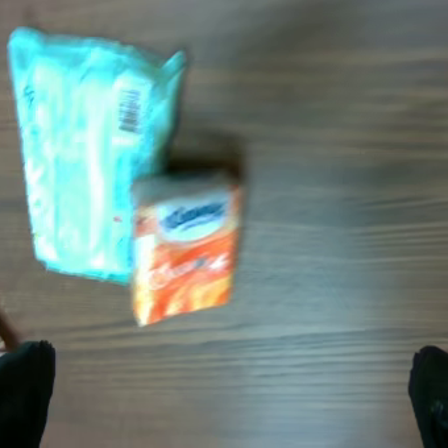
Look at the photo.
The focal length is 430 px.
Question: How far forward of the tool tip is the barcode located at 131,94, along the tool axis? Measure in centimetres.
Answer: 12.4 cm

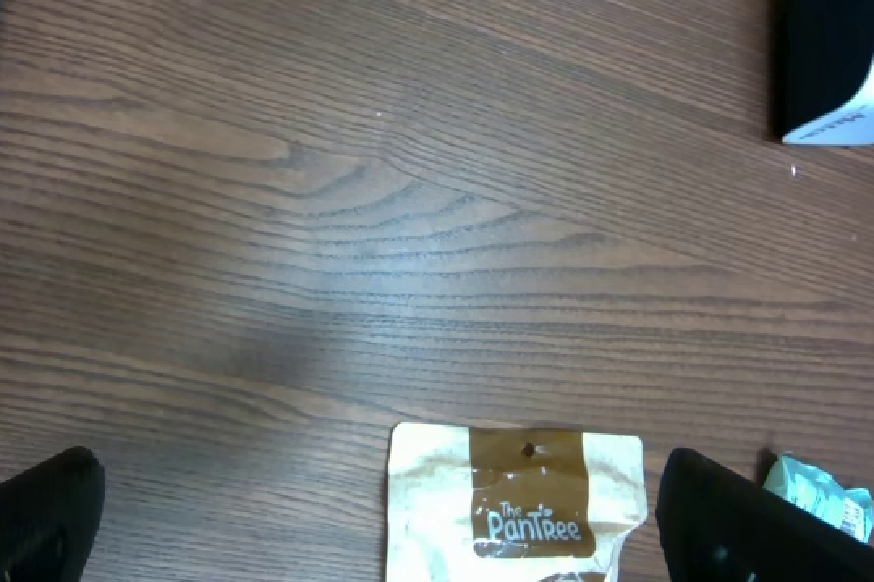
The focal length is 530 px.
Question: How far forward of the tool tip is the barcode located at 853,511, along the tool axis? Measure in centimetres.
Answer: 16.3 cm

